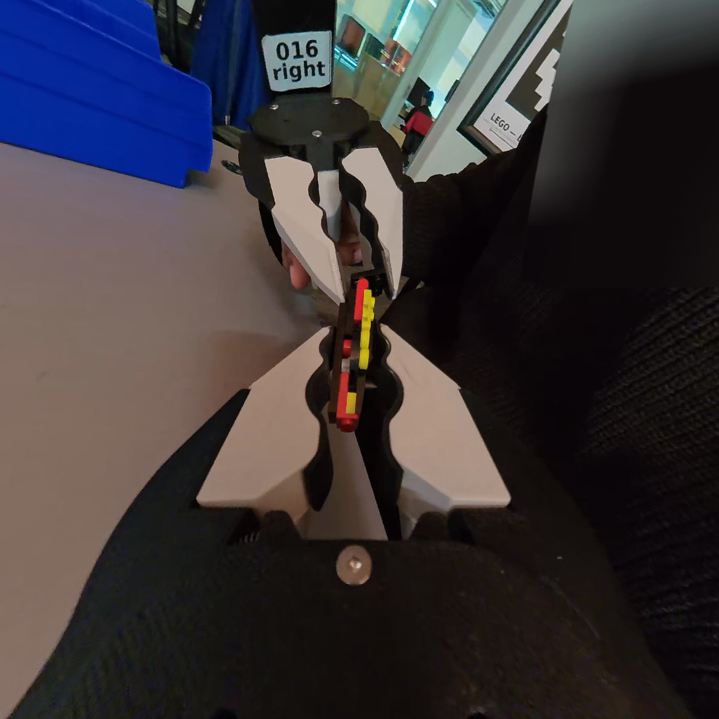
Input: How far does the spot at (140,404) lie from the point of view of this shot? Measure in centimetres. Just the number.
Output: 16.9
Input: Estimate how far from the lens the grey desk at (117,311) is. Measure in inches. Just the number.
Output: 7.8
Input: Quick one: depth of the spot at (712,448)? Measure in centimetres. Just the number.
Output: 12.7
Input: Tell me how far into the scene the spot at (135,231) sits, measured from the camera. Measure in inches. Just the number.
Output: 9.9
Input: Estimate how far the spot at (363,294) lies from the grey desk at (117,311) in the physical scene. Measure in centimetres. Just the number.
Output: 17.4
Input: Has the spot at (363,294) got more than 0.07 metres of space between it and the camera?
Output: yes
